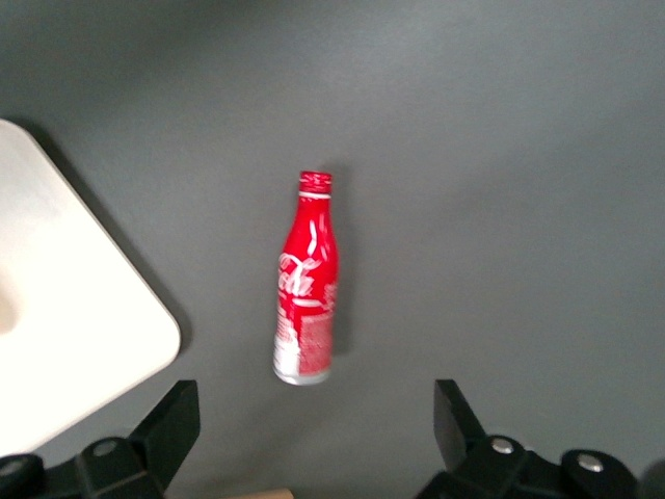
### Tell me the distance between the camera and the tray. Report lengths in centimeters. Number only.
38.6

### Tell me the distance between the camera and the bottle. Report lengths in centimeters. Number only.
32.9

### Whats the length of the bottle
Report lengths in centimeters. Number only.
18.5

